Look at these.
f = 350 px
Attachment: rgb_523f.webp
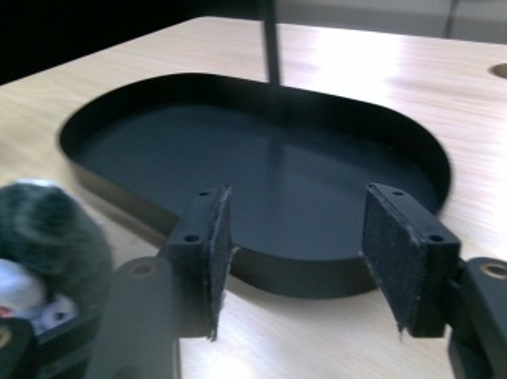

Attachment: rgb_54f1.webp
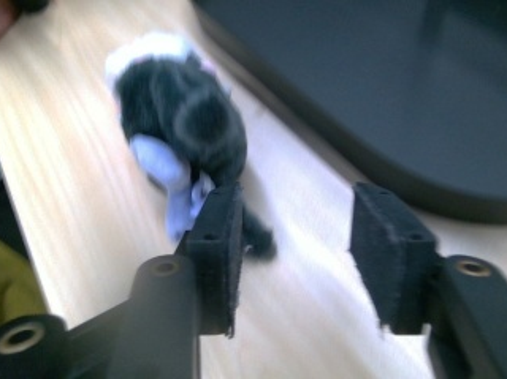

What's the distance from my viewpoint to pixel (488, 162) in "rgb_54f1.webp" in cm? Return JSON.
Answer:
{"result_cm": 15.8}
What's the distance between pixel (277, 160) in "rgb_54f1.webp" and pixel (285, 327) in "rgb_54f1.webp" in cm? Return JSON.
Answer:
{"result_cm": 8.5}
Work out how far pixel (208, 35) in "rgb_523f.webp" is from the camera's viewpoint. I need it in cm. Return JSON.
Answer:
{"result_cm": 55.8}
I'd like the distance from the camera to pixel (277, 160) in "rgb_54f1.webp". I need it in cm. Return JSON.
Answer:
{"result_cm": 18.6}
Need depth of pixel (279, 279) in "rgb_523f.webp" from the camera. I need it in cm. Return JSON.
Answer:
{"result_cm": 16.0}
